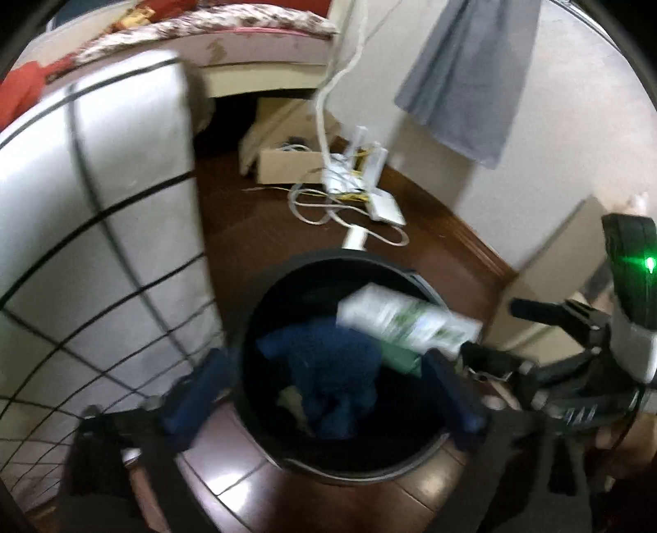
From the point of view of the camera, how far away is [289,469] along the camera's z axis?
0.149 m

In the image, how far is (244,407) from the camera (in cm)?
17.1

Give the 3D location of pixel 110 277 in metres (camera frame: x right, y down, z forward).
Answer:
(-0.073, -0.001, 0.064)

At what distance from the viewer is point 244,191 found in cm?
68.3

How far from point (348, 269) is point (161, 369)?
0.222m

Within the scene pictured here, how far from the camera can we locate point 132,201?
2.18 inches

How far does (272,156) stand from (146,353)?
0.652 meters

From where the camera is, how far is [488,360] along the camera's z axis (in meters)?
0.114

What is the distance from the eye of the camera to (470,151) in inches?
16.66

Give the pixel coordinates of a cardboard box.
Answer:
[288, 164]

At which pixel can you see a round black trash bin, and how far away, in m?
[263, 320], 0.258 m

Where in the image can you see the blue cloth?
[333,369]

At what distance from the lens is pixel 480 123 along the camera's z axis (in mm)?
372

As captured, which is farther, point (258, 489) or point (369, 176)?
point (369, 176)

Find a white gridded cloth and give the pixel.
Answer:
(95, 230)

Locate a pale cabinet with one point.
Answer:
[567,254]

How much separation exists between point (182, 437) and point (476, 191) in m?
0.825

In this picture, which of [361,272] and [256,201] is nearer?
[361,272]

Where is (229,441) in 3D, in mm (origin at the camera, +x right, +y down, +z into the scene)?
(-150, 266, 332)

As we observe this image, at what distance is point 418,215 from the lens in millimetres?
783

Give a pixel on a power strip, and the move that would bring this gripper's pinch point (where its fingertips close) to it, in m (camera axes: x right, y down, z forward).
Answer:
(354, 238), offset (0.077, -0.128, 0.418)

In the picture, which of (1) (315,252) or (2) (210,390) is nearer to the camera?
(2) (210,390)

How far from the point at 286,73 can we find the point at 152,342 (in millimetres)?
846
